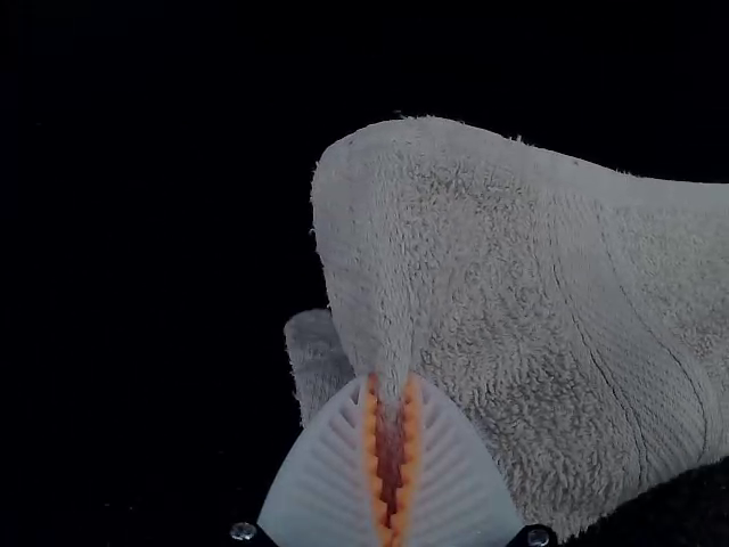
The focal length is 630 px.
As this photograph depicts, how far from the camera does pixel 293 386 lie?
0.176m

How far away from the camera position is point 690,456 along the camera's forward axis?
14.7 centimetres

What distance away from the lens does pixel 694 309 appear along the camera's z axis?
6.17 inches

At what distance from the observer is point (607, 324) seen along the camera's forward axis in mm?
154
